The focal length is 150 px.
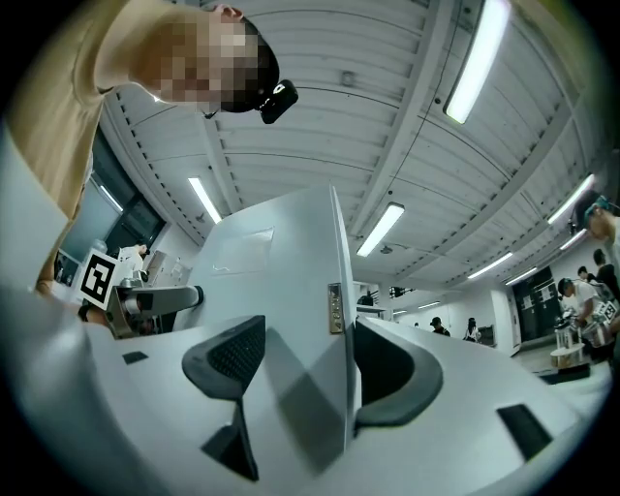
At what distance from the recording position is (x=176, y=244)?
3218 mm

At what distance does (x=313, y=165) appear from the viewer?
169.0 cm

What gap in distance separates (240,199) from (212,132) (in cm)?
121.8

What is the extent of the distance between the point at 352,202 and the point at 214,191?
2393mm

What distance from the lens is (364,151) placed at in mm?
1425

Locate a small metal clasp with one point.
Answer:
(333, 308)

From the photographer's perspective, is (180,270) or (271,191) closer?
(271,191)

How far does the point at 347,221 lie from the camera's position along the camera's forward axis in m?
2.448

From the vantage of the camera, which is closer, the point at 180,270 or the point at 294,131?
the point at 294,131

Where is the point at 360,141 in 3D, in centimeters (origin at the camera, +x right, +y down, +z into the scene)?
(56.8, -113.1, 134.3)

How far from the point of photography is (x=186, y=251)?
142.13 inches

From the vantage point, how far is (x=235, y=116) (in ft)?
4.059

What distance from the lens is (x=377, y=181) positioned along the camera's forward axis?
149.1cm

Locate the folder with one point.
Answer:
(282, 290)

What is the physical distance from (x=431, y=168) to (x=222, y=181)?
9.225 ft

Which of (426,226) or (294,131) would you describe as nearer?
(294,131)

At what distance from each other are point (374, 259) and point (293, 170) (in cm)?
273.3

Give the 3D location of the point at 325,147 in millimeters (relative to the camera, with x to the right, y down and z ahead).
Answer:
(198, -1117, 1473)

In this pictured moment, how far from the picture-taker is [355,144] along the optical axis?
1383 mm
